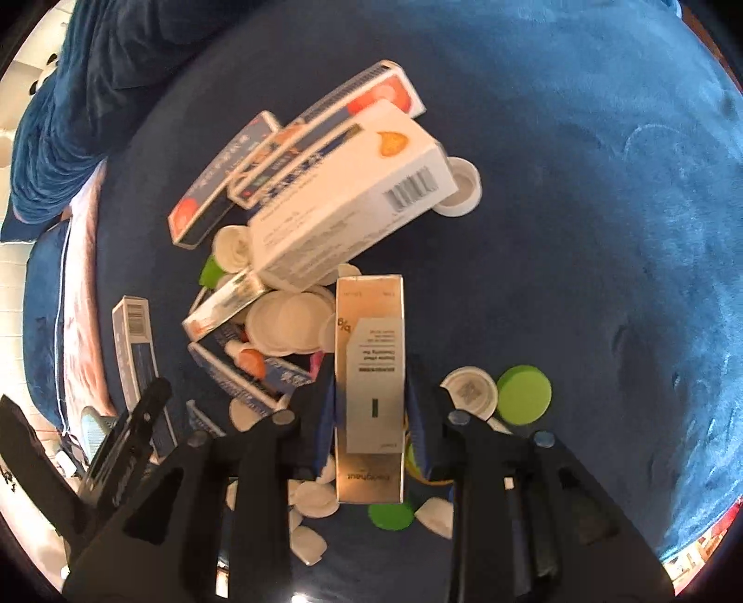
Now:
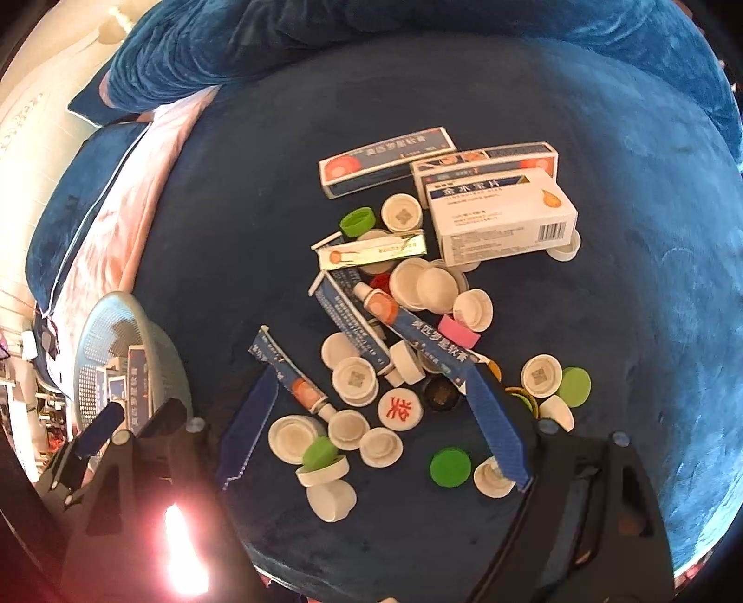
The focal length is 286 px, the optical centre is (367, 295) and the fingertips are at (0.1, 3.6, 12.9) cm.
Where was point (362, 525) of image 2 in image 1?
[344, 561]
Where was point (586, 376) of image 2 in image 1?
[538, 379]
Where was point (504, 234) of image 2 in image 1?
[333, 232]
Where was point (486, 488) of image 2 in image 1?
[438, 528]
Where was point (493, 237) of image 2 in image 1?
[321, 243]
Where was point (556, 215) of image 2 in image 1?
[402, 166]
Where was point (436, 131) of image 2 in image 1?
[258, 118]
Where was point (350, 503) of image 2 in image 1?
[322, 546]
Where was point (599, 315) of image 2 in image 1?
[539, 277]
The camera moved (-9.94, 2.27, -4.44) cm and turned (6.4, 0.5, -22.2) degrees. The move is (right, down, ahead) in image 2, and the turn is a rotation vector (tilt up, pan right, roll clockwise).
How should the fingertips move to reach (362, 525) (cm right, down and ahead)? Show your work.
In image 1: (344, 561)
Lens distortion: too large to triangulate
Depth by eye ≈ 17.2 cm
Right of the camera ≈ -0.3 cm
Down from the camera ≈ 18.2 cm
Offset = (right, down, depth) − fingertips = (-0.3, 18.2, 17.2) − (0.1, 3.6, 12.9) = (-0.4, 14.6, 4.3) cm
If I closed now, would that point be between the fingertips? no
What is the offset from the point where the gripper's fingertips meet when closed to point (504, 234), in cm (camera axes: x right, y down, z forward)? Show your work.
In image 1: (333, 232)
Lens distortion: too large to triangulate
Depth by eye ≈ 17.5 cm
Right of the camera ≈ 9.3 cm
Down from the camera ≈ -4.1 cm
Offset = (right, down, depth) − fingertips = (9.3, -4.1, 17.5) − (0.1, 3.6, 12.9) = (9.2, -7.7, 4.6) cm
If I closed now, would that point be between the fingertips? no
